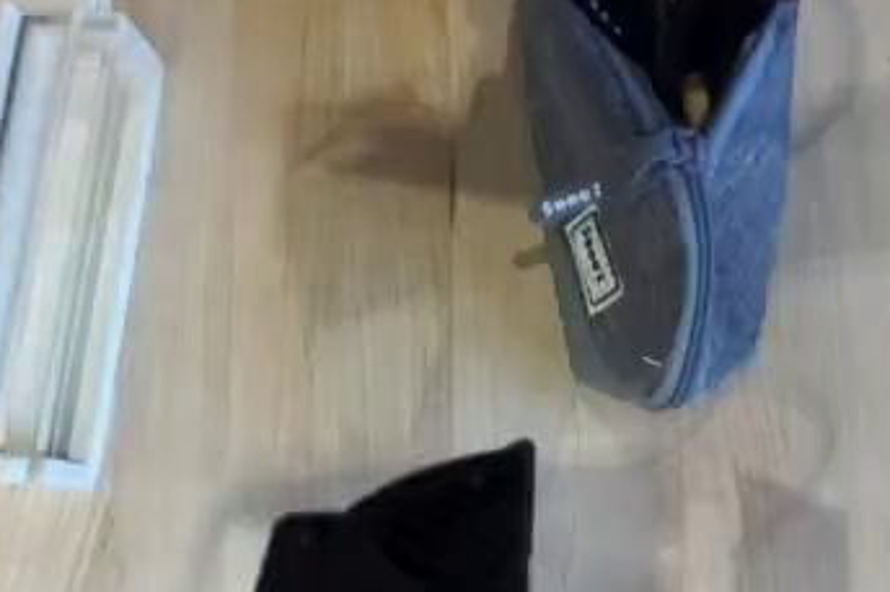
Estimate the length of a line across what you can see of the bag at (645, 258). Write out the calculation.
Physical size ~ 13.3 cm
Endpoints: (638, 401), (657, 16)
Size in pixels = sqrt((657 - 638)**2 + (401 - 16)**2) = 385 px
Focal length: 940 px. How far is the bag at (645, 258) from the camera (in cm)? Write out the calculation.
Depth = focal length * physical size / size in pixels = 940 * 13.3 / 385 = 32.5 cm
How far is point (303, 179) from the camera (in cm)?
39.8
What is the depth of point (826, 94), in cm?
40.6
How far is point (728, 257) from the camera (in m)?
0.316
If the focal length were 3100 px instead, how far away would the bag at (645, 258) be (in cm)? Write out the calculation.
Depth = focal length * physical size / size in pixels = 3100 * 13.3 / 385 = 107.1 cm
